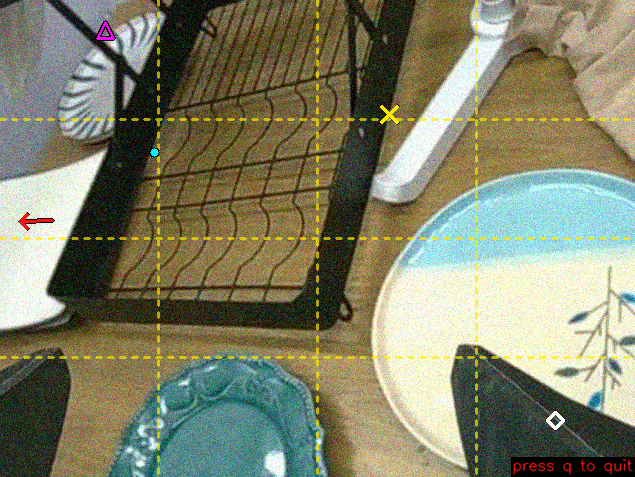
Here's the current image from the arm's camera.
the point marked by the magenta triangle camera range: 1.031 meters
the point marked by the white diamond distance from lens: 0.098 meters
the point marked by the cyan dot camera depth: 0.736 meters
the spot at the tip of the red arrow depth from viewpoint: 0.788 meters
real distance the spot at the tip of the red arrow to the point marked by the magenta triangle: 0.380 meters
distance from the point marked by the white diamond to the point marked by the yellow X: 0.525 meters
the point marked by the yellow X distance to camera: 0.605 meters
